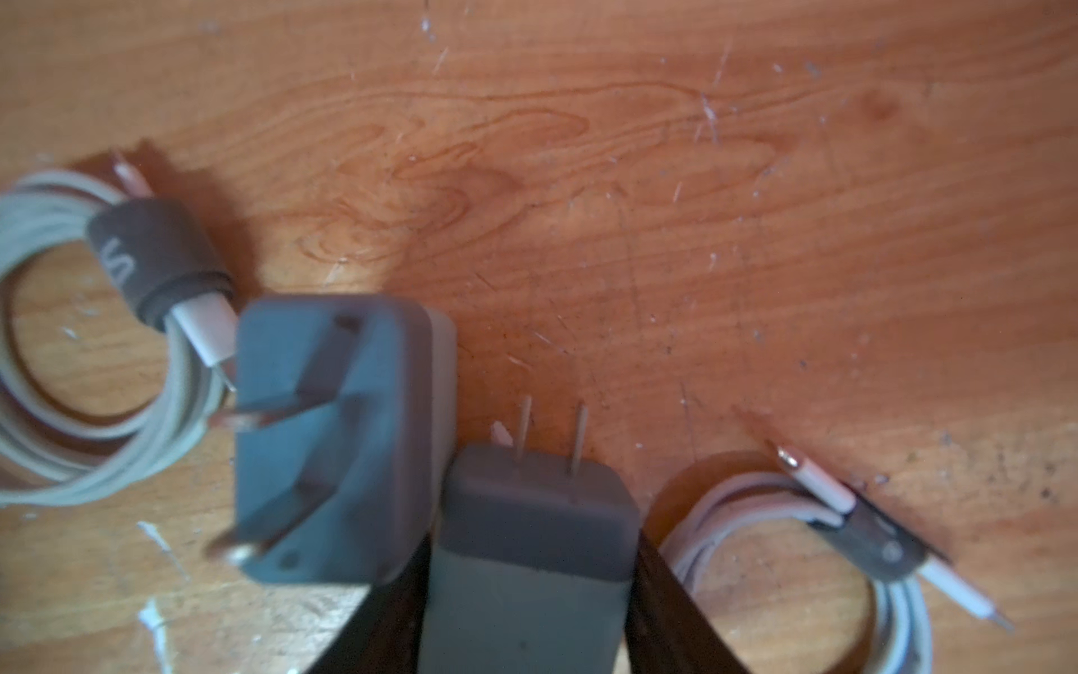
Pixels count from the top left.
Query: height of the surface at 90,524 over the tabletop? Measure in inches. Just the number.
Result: 0.0
